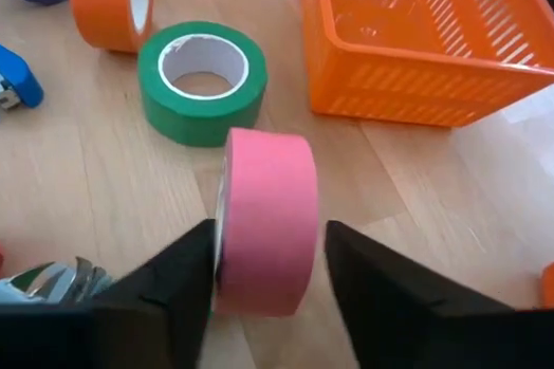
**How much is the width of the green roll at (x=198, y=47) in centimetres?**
about 5.7 centimeters

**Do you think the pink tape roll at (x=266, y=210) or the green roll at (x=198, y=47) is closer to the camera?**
the pink tape roll

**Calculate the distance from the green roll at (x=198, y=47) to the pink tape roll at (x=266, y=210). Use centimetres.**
about 11.6 centimeters

